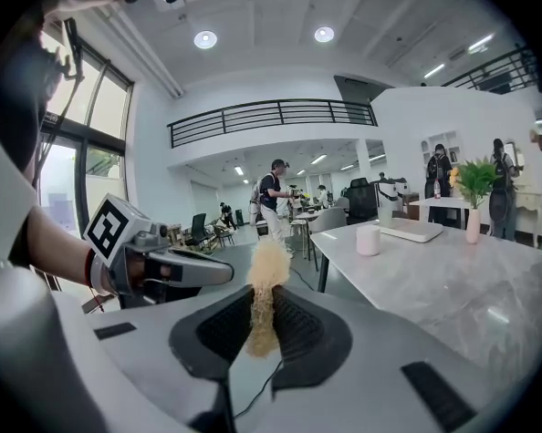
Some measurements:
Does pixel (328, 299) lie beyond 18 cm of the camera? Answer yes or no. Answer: No
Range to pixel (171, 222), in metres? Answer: 2.743 m
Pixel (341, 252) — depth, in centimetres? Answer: 48.9 cm
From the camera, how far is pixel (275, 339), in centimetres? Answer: 8.8 cm
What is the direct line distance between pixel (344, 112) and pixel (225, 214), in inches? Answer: 188.6 in
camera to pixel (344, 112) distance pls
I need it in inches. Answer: 120.8 in
